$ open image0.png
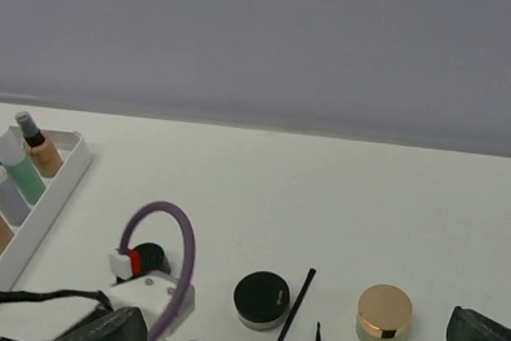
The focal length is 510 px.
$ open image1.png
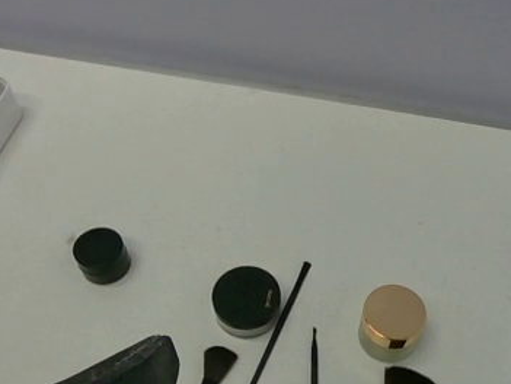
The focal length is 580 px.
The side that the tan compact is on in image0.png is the right.
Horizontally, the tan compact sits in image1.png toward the right.
